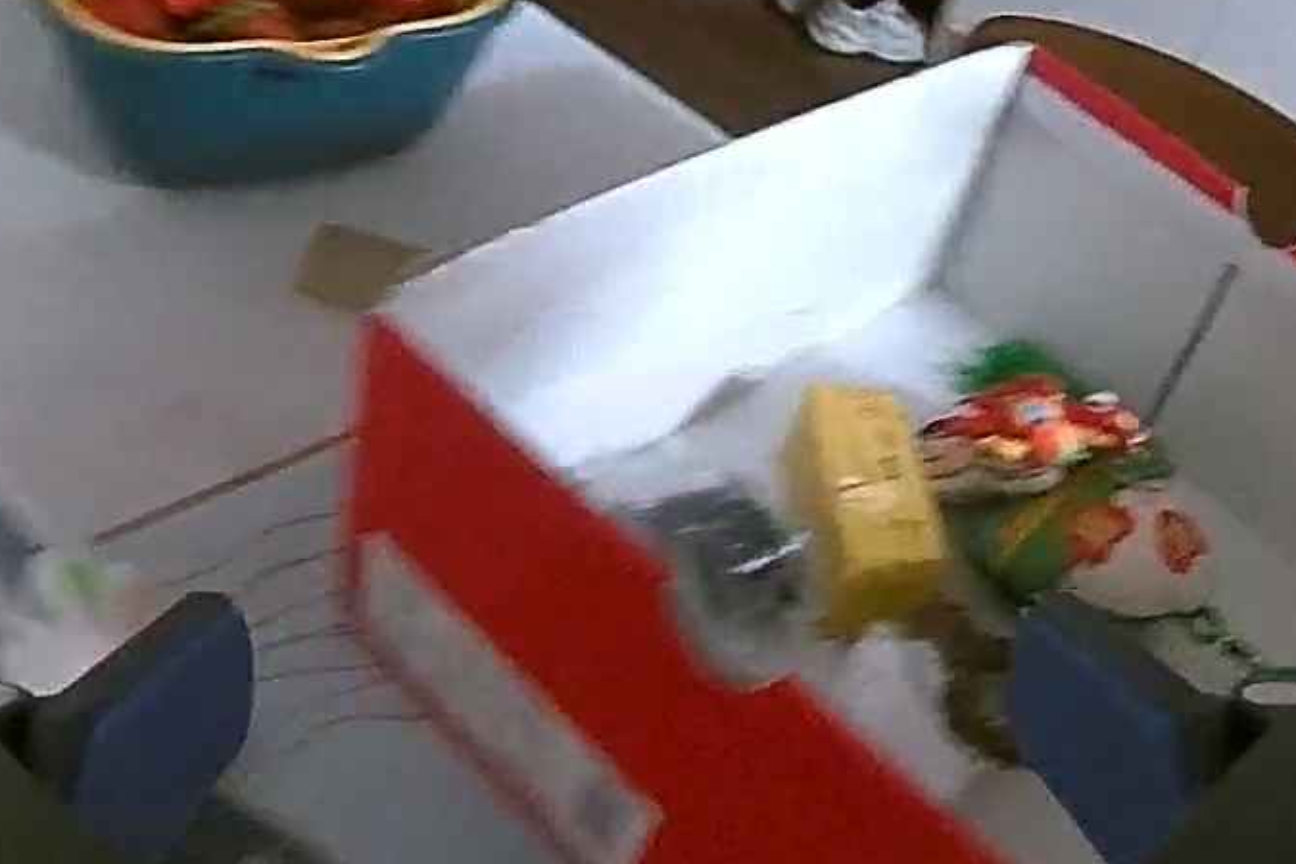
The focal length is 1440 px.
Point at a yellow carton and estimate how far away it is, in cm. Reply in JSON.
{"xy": [855, 469], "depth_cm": 41.7}
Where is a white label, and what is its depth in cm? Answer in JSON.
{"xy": [588, 807], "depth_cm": 32.0}
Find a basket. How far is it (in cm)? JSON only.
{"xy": [192, 114], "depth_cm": 45.7}
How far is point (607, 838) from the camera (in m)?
0.318
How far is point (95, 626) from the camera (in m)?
0.297
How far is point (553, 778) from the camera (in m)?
0.325
